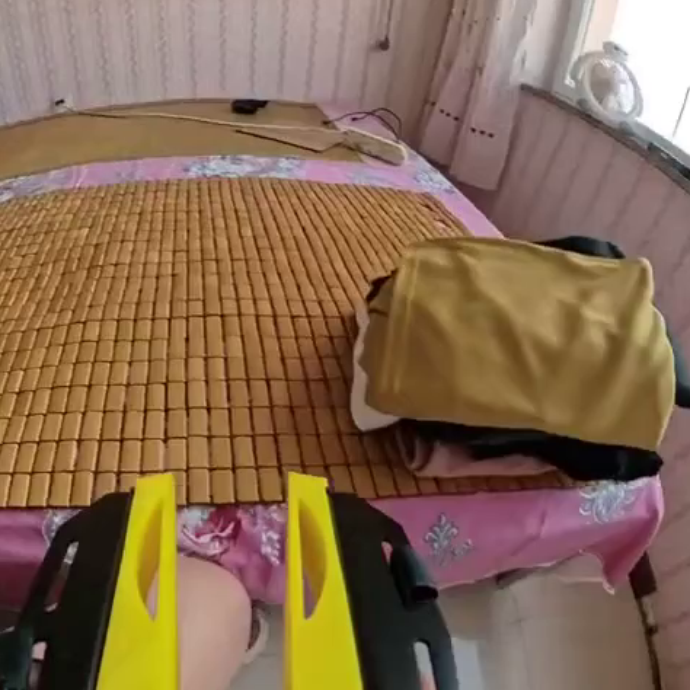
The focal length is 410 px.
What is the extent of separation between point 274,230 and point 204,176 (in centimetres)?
34.3

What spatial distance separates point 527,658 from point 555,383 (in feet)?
3.420

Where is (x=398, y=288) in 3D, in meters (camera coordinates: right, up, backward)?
(0.059, 0.062, -0.465)

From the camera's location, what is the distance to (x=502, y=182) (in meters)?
1.942

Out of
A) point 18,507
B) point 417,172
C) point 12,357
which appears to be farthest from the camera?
point 417,172

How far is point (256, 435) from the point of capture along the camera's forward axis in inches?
17.95

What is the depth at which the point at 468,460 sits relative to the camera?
45.3 centimetres

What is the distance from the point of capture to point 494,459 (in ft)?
1.519

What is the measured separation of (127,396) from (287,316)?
271 millimetres

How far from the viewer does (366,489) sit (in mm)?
428

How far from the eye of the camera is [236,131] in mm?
1372

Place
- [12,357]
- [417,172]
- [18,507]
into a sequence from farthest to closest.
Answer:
[417,172] → [12,357] → [18,507]

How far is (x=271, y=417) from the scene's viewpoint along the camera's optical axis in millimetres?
482

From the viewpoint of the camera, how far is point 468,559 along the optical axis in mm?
514

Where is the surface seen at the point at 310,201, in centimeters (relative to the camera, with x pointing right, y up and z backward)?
(-6.8, 34.4, -98.4)

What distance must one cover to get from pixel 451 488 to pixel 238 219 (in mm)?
671

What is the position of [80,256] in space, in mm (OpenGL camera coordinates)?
(-468, 194, -663)

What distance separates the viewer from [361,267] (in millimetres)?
794

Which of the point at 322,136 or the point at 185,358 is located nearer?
the point at 185,358

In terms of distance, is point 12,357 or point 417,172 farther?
point 417,172

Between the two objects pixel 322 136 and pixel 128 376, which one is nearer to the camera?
pixel 128 376

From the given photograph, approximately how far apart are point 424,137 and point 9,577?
240.4cm

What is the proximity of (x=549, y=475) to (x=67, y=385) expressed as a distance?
66.9 cm
